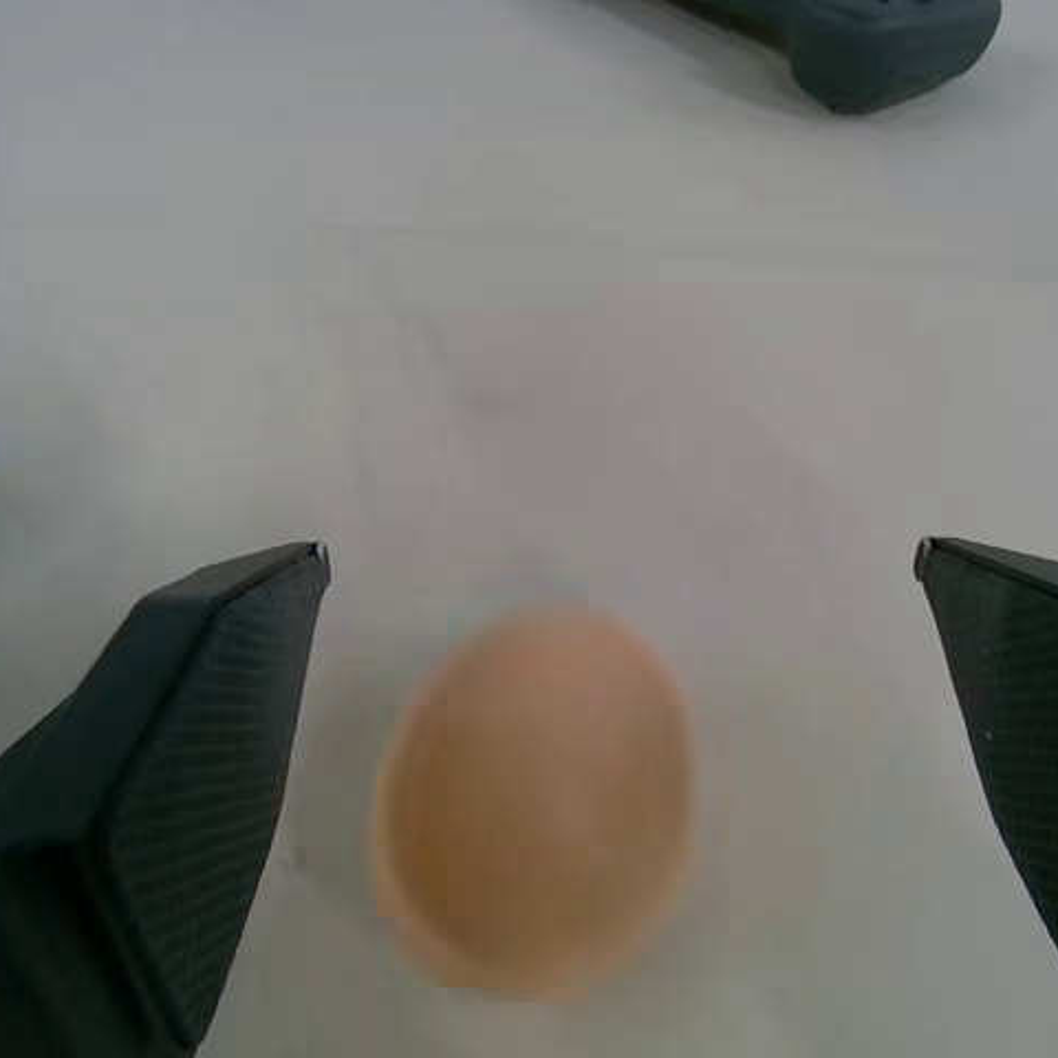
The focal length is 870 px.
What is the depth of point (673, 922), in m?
0.108
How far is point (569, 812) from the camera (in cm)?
11.8
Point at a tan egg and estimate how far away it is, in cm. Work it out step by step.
Pixel: (532, 805)
Opposite edges: (375, 803), (693, 803)
Apparent size = 693 − 375 = 318 px
Real size ≈ 4.3 cm
Depth = focal length × real size / apparent size = 870 × 4.3 / 318 = 11.8 cm
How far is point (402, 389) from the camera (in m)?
0.191
